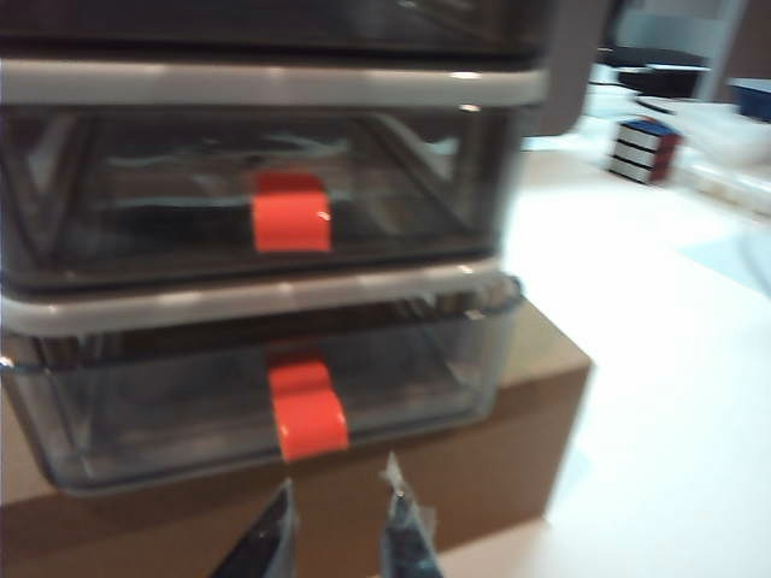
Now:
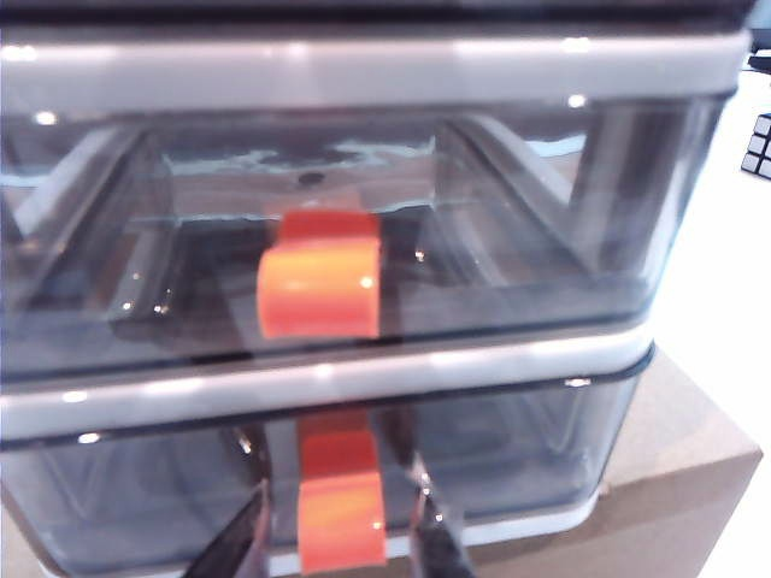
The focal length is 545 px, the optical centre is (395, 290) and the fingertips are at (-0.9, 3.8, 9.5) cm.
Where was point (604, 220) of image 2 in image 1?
[471, 193]
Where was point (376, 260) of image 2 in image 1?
[326, 203]
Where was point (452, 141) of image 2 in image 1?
[363, 138]
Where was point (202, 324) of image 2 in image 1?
[191, 255]
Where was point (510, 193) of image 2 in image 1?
[407, 174]
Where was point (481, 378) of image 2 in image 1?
[397, 294]
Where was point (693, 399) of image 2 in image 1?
[546, 329]
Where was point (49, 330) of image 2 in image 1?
[75, 260]
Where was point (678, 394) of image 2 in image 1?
[536, 326]
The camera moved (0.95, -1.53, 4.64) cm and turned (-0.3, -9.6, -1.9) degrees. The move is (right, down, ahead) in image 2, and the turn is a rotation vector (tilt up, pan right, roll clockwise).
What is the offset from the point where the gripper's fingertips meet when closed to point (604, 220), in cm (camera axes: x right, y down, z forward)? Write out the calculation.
Same point in image 1: (471, 193)
Lens distortion: small
Without the rotation = (471, 193) rotated by (0.3, 9.6, 1.9) degrees = (571, 190)
Disparity in x = 571 − 604 = -33 px
Pixels from centre = 571 − 395 = 176 px
Depth = (focal length × move right − pixels from centre × move ahead) / disparity = (545 × 0.95 − 176 × 4.64) / (-33) = (517.75 − 816.64) / (-33) = -298.89 / (-33) = 9.1 cm
Right of the camera = (x − centre x) × depth / focal length = (604 − 395) × 9.1 / 545 = 3.5 cm
Down from the camera = (y − centre y) × depth / focal length = (220 − 290) × 9.1 / 545 = -1.2 cm
From the fingertips = (right, down, depth) − fingertips = (3.5, -1.2, 9.1) − (-0.9, 3.8, 9.5) = (4.4, -5.0, -0.4) cm
Between the fingers? no
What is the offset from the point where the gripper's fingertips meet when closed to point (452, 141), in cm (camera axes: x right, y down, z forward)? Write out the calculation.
Same point in image 1: (363, 138)
Lens distortion: small
Without the rotation = (363, 138) rotated by (0.3, 9.6, 1.9) degrees = (460, 135)
Disparity in x = 460 − 452 = 8 px, too small to triangulate
Depth by eye ≈ 8.4 cm
Right of the camera = (x − centre x) × depth / focal length = (452 − 395) × 8.4 / 545 = 0.9 cm
Down from the camera = (y − centre y) × depth / focal length = (141 − 290) × 8.4 / 545 = -2.3 cm
From the fingertips = (right, down, depth) − fingertips = (0.9, -2.3, 8.4) − (-0.9, 3.8, 9.5) = (1.8, -6.1, -1.1) cm
Between the fingers? no
